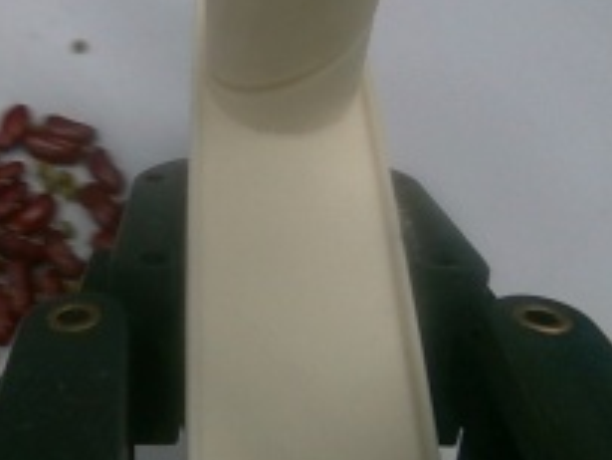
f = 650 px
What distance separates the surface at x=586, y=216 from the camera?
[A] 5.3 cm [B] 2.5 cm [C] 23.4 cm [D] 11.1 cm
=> [C]
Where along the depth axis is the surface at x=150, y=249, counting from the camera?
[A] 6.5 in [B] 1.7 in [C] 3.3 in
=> [C]
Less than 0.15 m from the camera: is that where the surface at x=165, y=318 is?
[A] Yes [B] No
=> [A]
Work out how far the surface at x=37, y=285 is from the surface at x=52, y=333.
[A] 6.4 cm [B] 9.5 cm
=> [B]
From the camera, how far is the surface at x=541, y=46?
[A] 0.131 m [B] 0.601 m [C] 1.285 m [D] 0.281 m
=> [D]
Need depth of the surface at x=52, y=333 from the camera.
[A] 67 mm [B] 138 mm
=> [A]
